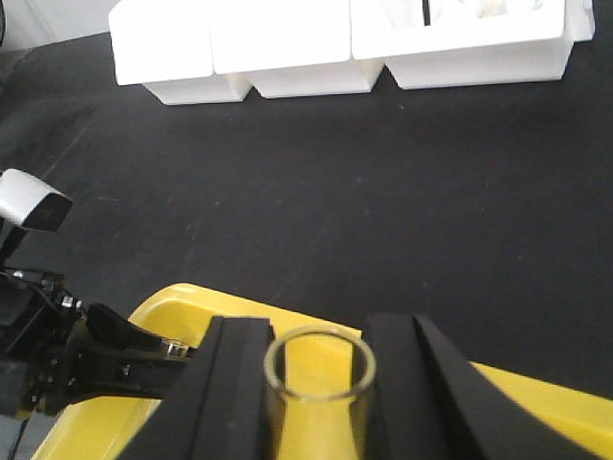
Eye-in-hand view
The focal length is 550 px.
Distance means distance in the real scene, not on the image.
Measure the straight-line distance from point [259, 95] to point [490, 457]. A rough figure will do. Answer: Roughly 54 cm.
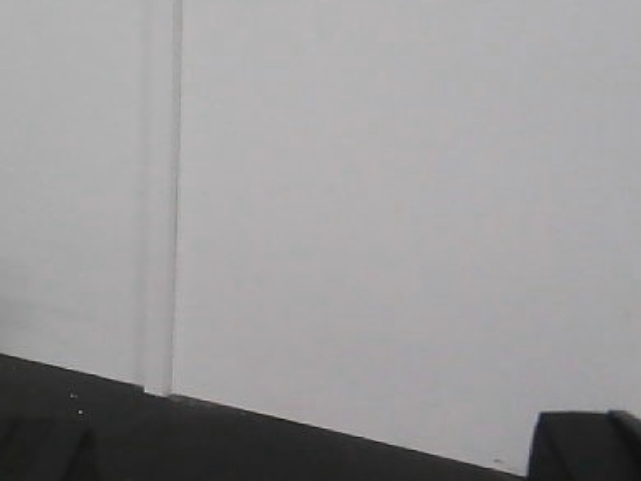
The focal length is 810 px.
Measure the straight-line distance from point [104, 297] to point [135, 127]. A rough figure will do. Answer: Roughly 19 cm.
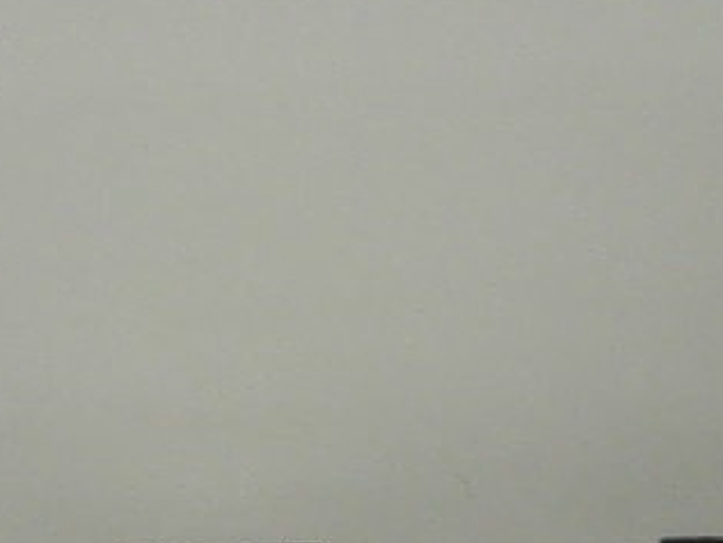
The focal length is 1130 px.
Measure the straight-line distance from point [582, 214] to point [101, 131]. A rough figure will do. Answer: Roughly 32 cm.
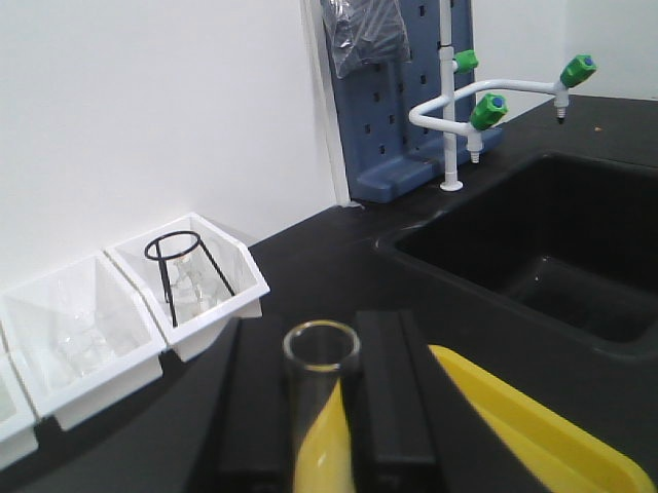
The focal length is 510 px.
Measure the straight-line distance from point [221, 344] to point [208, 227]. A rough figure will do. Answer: Roughly 73 cm.
